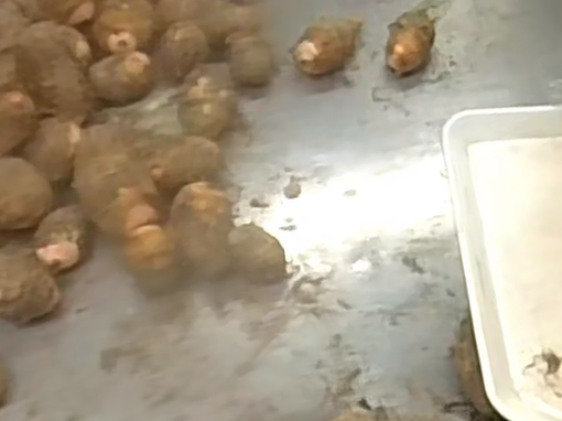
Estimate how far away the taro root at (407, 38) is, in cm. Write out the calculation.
Opposite edges: (410, 10), (410, 75)
True size ≈ 5.4 cm
Apparent size = 75 − 10 = 65 px
Focal length ≈ 850 px
Depth = focal length × true size / apparent size = 850 × 5.4 / 65 = 70.6 cm
